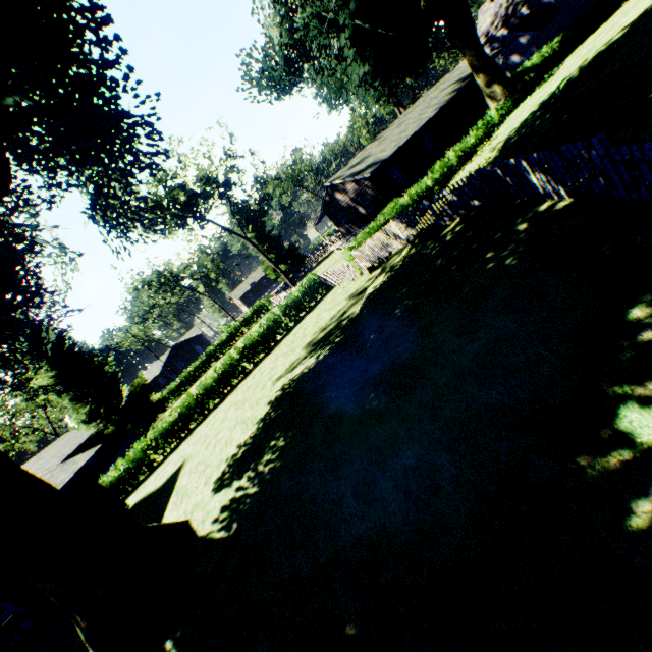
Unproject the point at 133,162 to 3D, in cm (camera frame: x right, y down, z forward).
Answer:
(-777, -661, 1319)

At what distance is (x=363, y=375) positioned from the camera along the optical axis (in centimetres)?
1026

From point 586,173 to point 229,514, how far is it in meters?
11.8

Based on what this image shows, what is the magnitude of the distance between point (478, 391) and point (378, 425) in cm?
258

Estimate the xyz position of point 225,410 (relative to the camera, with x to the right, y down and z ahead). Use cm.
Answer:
(-617, 517, 2005)

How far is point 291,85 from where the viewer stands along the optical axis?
22.5 metres

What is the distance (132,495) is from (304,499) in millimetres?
18326

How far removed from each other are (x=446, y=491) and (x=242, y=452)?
30.5 ft

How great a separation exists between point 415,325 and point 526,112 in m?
12.4

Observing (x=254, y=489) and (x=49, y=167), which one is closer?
(x=254, y=489)

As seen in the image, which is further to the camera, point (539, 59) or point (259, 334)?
point (539, 59)

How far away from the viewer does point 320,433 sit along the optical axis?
9.37 meters

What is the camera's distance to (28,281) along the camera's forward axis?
51.7 ft

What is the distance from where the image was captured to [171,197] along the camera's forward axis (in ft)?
109

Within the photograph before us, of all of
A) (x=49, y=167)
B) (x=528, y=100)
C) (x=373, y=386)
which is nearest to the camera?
(x=373, y=386)

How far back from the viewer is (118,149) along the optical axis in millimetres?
12250

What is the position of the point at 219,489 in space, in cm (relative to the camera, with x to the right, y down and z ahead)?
(-374, 574, 1145)

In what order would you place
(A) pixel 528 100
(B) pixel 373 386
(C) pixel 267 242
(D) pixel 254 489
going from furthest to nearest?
(C) pixel 267 242 → (A) pixel 528 100 → (D) pixel 254 489 → (B) pixel 373 386

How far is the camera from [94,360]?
1432 inches

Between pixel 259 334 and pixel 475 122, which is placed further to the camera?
pixel 475 122

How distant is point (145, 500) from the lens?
17.3m

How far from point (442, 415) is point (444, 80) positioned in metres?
42.3

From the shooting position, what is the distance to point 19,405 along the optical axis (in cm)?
5081
